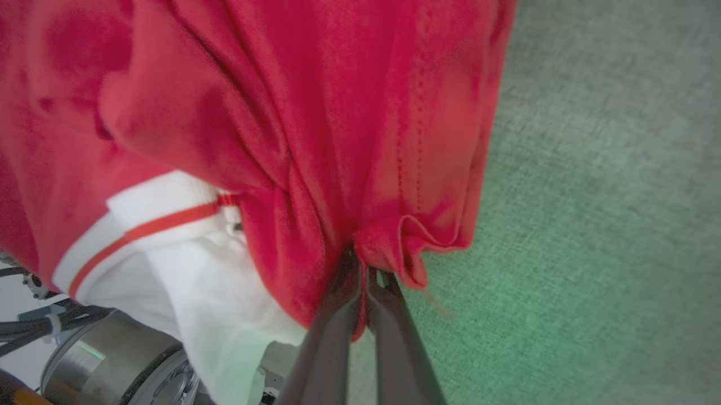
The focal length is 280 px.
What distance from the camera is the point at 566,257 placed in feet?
0.286

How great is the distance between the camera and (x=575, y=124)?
0.077 m

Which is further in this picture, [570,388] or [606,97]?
[570,388]

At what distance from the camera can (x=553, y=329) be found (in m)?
0.094

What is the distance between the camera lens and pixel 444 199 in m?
0.085

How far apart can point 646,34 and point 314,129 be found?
0.093m

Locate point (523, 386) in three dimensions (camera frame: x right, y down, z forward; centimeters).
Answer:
(6.2, 6.2, 10.3)

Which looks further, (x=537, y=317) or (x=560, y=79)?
(x=537, y=317)

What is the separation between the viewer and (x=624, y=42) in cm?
6.9

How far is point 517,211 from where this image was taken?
0.087 m

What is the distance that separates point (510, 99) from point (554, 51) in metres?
0.016

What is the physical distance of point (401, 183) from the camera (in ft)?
0.277

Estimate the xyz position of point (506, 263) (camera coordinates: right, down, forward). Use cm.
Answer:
(4.9, 1.4, 9.3)

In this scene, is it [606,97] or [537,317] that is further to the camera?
[537,317]

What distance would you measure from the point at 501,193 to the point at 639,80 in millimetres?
46

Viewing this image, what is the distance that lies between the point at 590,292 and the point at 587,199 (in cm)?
3.1

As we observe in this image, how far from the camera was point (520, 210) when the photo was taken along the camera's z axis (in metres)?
0.086

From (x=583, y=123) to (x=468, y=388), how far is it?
102 millimetres

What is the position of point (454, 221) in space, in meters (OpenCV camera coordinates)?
(0.030, 0.000, 0.087)

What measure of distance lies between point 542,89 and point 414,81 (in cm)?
3.6

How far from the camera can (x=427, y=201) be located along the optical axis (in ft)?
0.281
